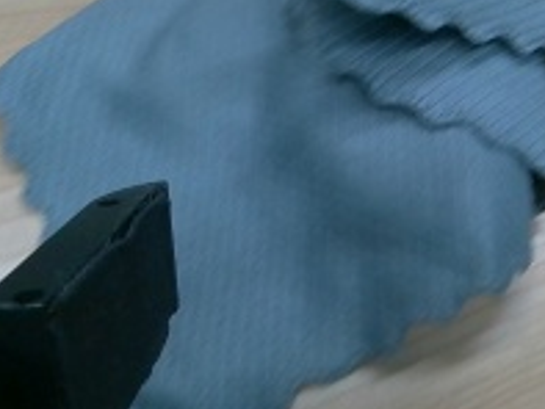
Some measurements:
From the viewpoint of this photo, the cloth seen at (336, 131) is 14 cm away.
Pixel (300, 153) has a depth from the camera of 15 cm.
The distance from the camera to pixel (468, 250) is 12 cm.
